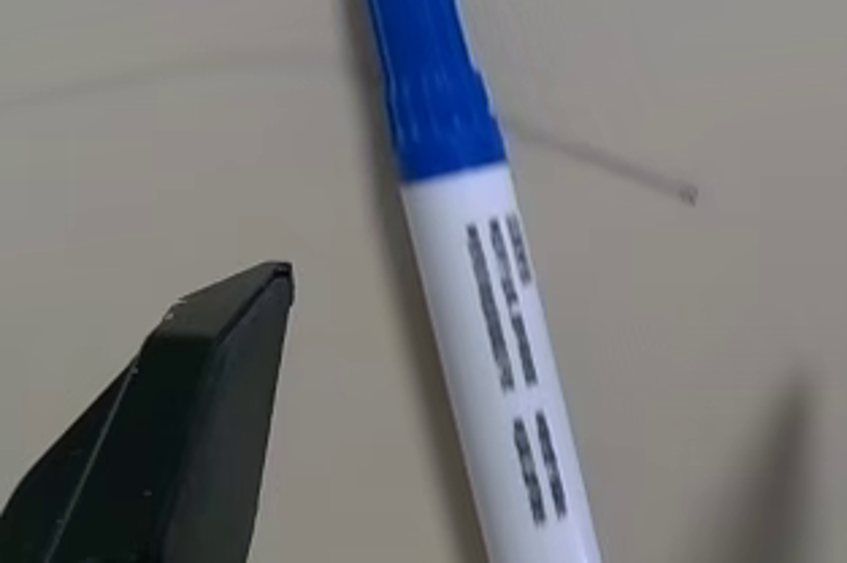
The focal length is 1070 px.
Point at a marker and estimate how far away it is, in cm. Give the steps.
Position in the image: (458, 193)
Edge pixels: (438, 350), (546, 324)
Size in the image = sqrt((546 - 438)^2 + (350 - 324)^2) = 111 px
Physical size ≈ 1.4 cm
Depth = focal length * physical size / size in the image = 1070 * 1.4 / 111 = 13.5 cm
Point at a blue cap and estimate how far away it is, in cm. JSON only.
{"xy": [434, 90], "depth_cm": 13.1}
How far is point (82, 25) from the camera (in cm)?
13.7
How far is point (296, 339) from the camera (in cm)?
14.2
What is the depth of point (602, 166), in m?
0.145
